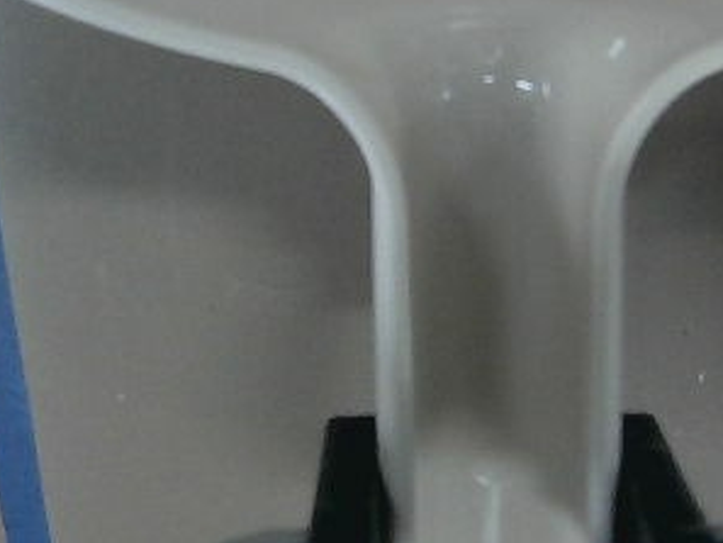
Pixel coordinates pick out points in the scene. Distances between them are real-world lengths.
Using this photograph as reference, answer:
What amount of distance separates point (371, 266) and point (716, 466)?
82mm

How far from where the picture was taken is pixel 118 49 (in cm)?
20.4

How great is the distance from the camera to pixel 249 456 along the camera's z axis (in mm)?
236

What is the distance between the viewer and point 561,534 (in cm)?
15.2

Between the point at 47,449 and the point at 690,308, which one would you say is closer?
the point at 690,308

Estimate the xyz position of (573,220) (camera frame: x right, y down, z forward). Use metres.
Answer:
(0.027, -0.007, 0.146)

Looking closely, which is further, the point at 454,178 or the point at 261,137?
the point at 261,137

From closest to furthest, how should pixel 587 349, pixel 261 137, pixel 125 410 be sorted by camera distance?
pixel 587 349 < pixel 261 137 < pixel 125 410

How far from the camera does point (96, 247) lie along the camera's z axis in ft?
0.720

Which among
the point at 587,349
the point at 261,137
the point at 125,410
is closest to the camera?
the point at 587,349

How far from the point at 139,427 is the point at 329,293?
4.9cm

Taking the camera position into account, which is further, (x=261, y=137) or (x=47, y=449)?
(x=47, y=449)

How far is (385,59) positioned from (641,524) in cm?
6.6

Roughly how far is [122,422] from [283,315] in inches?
1.63

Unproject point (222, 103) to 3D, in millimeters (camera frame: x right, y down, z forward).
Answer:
(-25, -31, 206)

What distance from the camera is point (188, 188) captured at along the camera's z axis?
8.41 inches

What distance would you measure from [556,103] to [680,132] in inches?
2.55

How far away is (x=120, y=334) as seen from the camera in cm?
22.7

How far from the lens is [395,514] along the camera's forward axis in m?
0.149

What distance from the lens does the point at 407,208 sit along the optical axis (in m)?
0.147

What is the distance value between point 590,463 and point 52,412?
4.96 inches

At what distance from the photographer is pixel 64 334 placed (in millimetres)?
228

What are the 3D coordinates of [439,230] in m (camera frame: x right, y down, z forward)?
(0.010, -0.005, 0.149)
